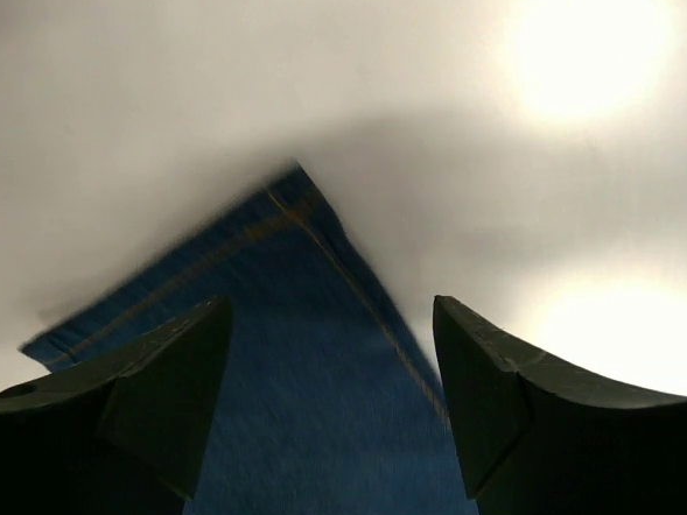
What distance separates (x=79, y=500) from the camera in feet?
0.23

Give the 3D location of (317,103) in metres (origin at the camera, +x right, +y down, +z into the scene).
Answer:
(-0.009, -0.054, 0.160)

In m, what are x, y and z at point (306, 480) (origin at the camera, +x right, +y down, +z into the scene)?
(-0.017, 0.102, 0.207)

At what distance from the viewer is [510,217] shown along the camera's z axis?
0.15m

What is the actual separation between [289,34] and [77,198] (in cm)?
11.8

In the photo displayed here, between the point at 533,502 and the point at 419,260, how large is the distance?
0.331 feet

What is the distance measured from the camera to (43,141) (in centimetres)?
19.5

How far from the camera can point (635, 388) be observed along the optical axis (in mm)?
72

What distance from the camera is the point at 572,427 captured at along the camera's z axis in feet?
0.18

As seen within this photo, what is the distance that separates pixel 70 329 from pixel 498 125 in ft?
0.69

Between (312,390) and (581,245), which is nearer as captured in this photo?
(581,245)

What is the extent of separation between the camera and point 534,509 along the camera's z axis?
0.07 metres

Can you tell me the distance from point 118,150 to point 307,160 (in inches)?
3.23

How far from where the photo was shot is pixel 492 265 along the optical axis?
0.16m

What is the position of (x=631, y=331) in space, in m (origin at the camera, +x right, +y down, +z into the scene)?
(0.098, 0.025, 0.153)

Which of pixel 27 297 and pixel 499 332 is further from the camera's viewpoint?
pixel 27 297

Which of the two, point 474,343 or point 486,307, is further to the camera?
point 486,307

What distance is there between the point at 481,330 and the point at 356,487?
0.13m

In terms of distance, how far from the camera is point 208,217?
184 mm

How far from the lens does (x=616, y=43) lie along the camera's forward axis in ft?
0.43

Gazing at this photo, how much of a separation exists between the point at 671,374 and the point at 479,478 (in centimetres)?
10.1

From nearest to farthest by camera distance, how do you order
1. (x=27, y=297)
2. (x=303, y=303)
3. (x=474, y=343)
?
(x=474, y=343)
(x=303, y=303)
(x=27, y=297)

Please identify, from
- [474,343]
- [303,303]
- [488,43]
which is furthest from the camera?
[303,303]
